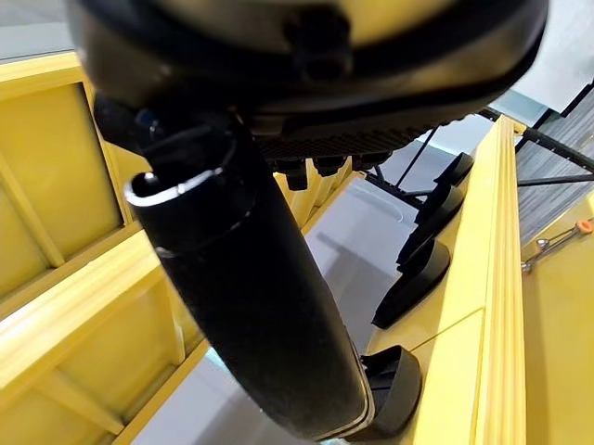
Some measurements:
I'm checking: the surface at [322, 378] further than 4 centimeters from the camera? yes
Of the surface at [458, 172] and the surface at [289, 135], which sits deeper in the scene? Tell me briefly. the surface at [458, 172]
I want to know how far the surface at [330, 392] is from the camera. Answer in centimeters. Tell me briefly. 7.2 centimeters or so.
Please tell me the depth of the surface at [12, 398] as seen from the camera. Answer in centimeters. Tell me briefly. 20.8 centimeters from the camera.
What distance is there between the surface at [330, 392] and the surface at [322, 378]? Answer in centimeters. Tell me briefly. Looks like 0.6 centimeters.
I'd like to know the distance between the surface at [412, 409] and the surface at [13, 397]. Answer in centimeters. Answer in a sentence. It's about 40.1 centimeters.
So how far is the surface at [289, 135] from the surface at [458, 172]? Answer in centimeters. Tell me briefly. Looks like 91.4 centimeters.
Seen from the camera, which is farther off, the surface at [13, 397] or the surface at [412, 409]? Answer in a sentence. I'd go with the surface at [412, 409].
